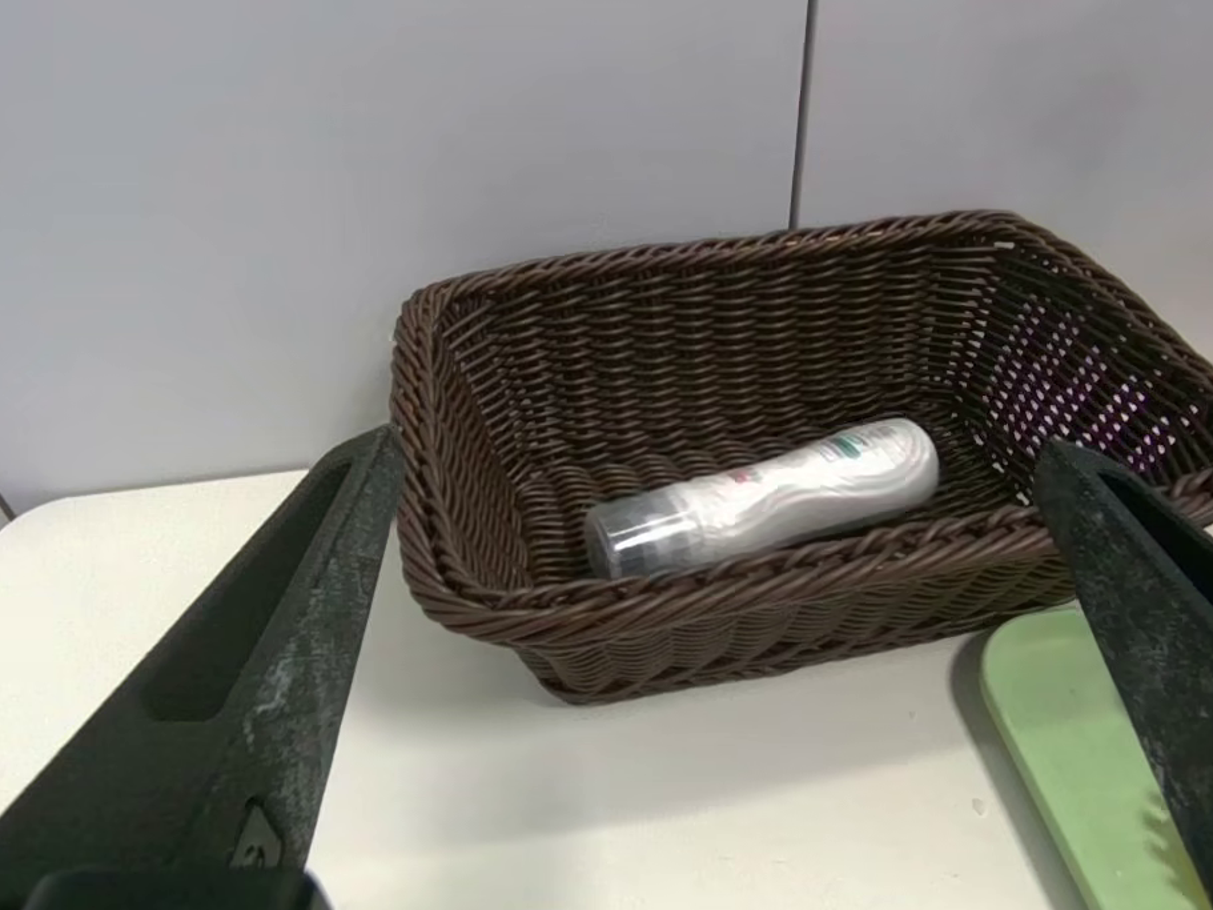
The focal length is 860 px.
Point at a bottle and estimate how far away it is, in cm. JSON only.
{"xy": [854, 477], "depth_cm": 34.8}
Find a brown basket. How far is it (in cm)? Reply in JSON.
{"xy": [617, 371], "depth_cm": 40.6}
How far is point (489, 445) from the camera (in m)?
0.39
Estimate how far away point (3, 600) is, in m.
0.39
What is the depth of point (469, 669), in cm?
35.0
